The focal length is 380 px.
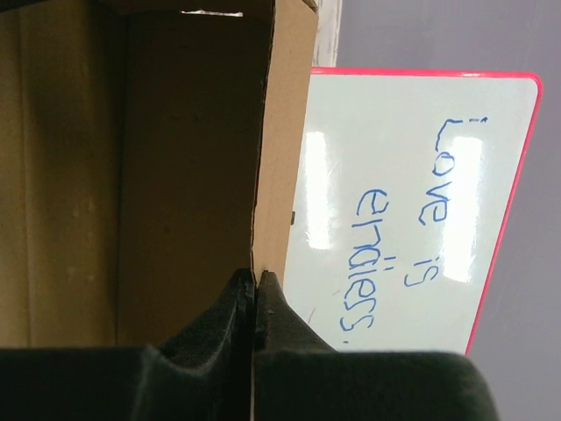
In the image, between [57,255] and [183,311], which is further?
[183,311]

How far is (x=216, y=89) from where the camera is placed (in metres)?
0.17

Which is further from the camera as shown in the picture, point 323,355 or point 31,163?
point 31,163

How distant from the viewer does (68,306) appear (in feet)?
0.57

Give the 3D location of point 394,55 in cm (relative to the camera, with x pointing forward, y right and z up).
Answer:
(52.9, 15.7, 21.5)

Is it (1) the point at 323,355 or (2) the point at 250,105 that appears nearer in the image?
(1) the point at 323,355

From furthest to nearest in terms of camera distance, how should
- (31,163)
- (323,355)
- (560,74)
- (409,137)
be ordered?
(560,74) → (409,137) → (31,163) → (323,355)

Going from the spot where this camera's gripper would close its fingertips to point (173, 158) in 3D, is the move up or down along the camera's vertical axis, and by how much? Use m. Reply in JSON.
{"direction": "up", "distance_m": 0.045}

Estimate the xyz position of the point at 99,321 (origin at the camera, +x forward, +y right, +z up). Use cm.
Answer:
(19.6, -9.4, -5.8)

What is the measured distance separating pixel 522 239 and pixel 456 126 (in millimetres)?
281

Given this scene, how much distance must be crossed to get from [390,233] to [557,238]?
0.984 ft

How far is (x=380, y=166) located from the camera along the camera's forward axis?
1.262 ft

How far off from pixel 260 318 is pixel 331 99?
0.29 metres

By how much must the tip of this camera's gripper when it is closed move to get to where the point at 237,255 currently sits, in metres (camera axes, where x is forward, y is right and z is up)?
(0.035, -0.014, -0.002)

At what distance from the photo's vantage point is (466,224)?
1.505 ft

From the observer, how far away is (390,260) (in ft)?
1.46

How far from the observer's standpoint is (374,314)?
475mm

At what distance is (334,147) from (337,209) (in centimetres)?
6.5

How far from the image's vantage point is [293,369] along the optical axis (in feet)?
0.10

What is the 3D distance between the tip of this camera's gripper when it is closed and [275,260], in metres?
0.009

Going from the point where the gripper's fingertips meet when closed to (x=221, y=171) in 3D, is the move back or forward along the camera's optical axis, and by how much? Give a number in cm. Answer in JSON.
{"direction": "forward", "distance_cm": 2.9}

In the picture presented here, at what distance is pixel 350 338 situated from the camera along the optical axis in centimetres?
3.3

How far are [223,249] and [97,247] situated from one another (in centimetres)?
6.3

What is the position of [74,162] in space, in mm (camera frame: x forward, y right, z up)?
(164, -90, 21)

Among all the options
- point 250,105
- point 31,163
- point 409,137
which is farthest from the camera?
point 409,137

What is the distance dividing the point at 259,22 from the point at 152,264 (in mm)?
127

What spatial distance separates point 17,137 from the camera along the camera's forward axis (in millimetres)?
137
